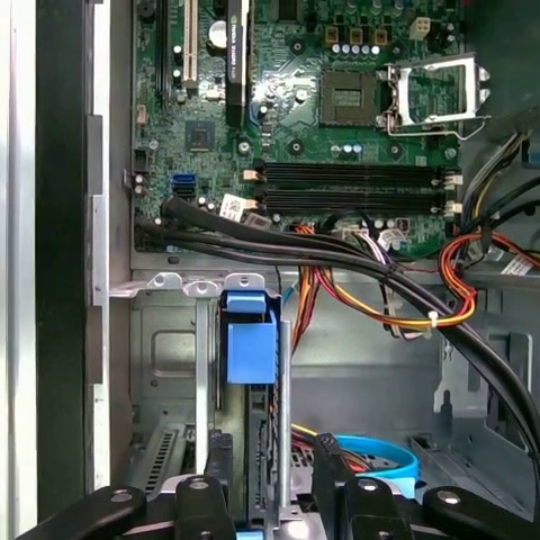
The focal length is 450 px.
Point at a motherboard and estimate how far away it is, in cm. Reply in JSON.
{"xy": [262, 123], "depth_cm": 33.2}
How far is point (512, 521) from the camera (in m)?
0.094
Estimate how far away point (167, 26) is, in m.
0.319
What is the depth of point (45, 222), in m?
0.171
